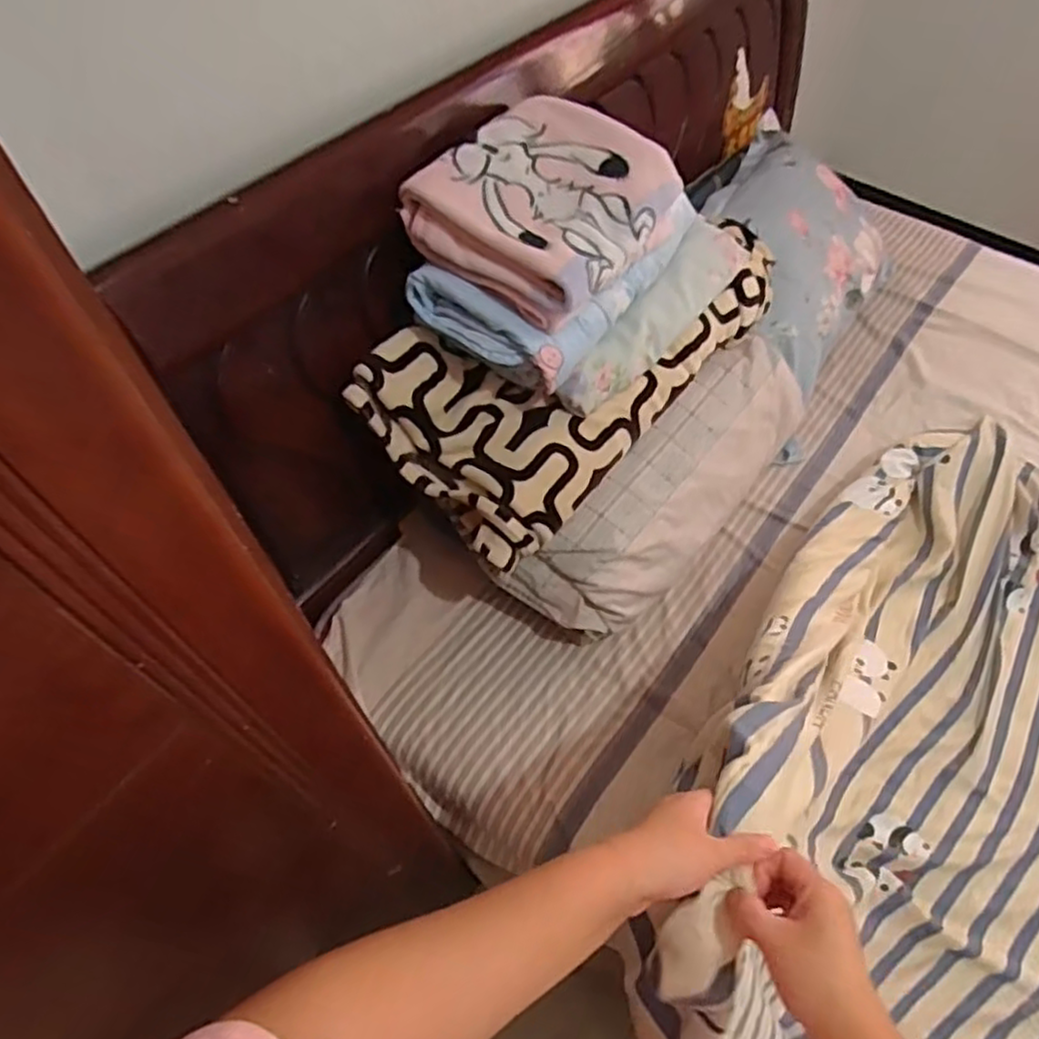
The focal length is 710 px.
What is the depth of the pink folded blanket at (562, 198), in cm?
95.7
